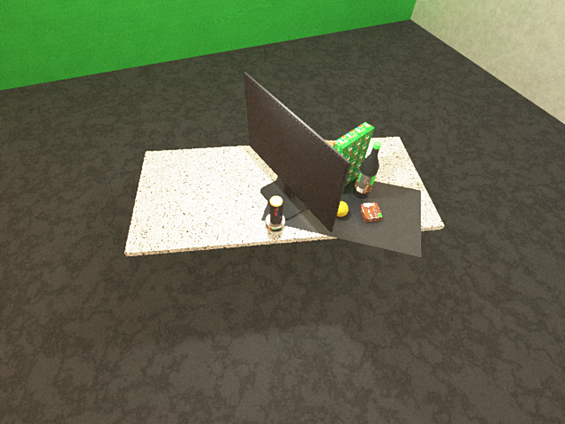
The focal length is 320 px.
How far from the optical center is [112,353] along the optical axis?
5.316 feet

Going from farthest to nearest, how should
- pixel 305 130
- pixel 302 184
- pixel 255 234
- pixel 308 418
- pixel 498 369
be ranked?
pixel 498 369 > pixel 308 418 > pixel 255 234 > pixel 302 184 > pixel 305 130

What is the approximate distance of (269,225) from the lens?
1.34 metres

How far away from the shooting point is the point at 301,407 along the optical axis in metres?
1.50

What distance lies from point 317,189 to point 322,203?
2.32 inches

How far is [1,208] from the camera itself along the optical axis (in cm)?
215.3

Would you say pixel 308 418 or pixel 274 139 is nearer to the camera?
pixel 274 139

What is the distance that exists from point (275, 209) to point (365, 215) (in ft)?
1.36

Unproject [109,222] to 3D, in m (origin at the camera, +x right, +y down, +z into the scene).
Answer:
(-1.148, 0.067, 2.107)

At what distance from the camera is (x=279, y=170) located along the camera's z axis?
1.40 metres

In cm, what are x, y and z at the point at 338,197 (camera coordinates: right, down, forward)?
(19.2, -5.0, 109.3)

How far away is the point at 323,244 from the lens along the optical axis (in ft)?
6.70

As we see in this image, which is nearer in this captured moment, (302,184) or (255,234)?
(302,184)

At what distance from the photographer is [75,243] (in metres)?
2.00

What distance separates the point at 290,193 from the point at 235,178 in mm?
300

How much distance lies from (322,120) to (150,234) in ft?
6.39

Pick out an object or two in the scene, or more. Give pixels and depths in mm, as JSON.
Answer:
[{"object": "bottle", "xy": [367, 172], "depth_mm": 1351}, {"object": "can", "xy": [275, 210], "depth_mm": 1257}, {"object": "box", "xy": [371, 212], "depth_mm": 1401}, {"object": "monitor", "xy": [294, 157], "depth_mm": 1226}]

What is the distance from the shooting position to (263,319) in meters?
1.74
